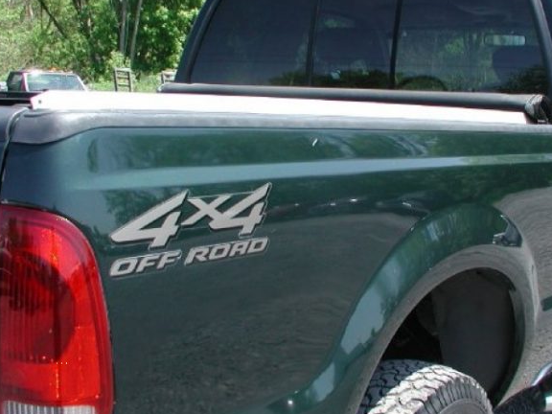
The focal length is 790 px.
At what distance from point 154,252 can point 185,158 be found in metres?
0.20

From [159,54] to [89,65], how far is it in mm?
4328

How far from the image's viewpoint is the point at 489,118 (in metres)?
2.85

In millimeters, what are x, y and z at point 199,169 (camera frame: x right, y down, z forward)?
(-149, -74, 1565)

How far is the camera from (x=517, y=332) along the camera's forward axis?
265 centimetres

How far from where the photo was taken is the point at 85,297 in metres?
1.42

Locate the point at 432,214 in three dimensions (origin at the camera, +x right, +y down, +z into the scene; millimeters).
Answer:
(431, 20, 2146)

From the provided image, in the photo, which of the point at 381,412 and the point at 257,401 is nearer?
the point at 257,401

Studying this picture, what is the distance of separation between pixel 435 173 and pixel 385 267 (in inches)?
13.7

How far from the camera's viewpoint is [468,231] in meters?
2.26

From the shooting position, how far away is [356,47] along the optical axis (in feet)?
11.5

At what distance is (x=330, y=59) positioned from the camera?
3.56 metres

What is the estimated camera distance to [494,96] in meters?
3.02

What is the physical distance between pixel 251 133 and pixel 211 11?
8.16 feet

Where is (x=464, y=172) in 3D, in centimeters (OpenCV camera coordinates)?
(55, -10, 227)

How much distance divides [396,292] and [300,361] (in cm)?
36

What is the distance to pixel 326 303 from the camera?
182 centimetres

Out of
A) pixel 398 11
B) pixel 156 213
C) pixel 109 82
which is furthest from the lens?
pixel 109 82

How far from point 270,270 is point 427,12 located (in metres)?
2.01

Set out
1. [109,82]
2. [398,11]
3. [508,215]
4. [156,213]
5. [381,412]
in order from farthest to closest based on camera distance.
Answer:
[109,82] → [398,11] → [508,215] → [381,412] → [156,213]

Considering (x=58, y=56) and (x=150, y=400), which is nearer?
(x=150, y=400)

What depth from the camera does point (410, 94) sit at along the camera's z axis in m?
3.19

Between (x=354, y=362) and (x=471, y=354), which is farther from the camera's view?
(x=471, y=354)
